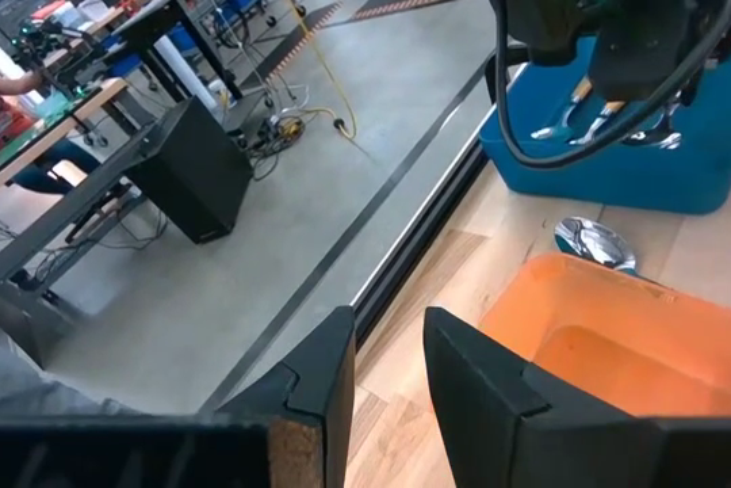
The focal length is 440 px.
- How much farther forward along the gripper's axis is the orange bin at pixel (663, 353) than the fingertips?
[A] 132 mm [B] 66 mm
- A
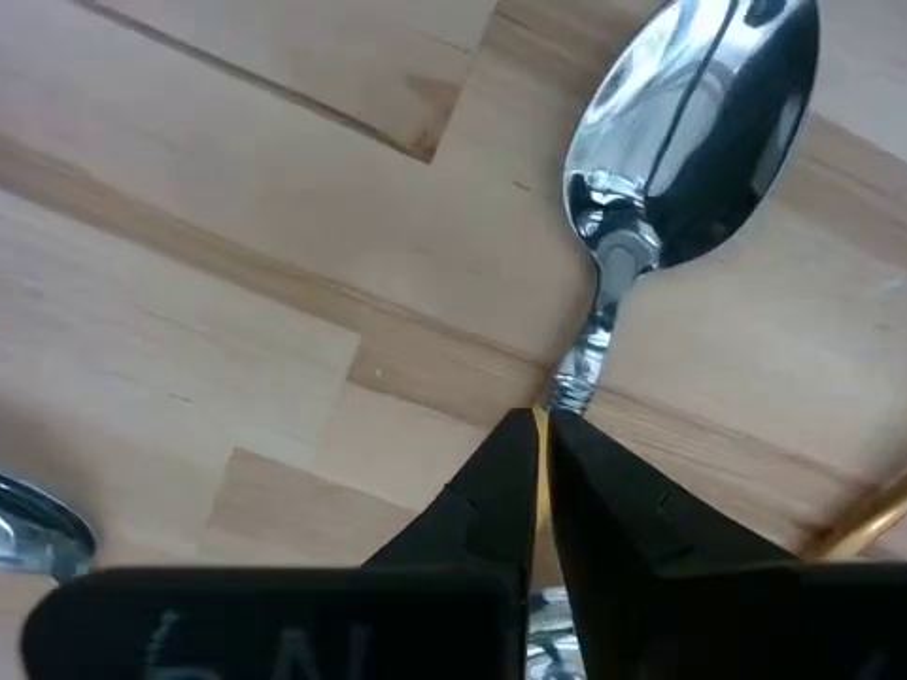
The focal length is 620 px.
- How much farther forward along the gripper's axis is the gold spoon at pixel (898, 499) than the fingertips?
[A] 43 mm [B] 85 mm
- A
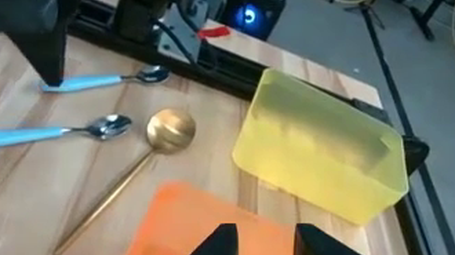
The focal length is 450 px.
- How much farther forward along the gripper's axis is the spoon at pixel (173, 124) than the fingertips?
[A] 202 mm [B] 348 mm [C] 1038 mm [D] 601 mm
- B
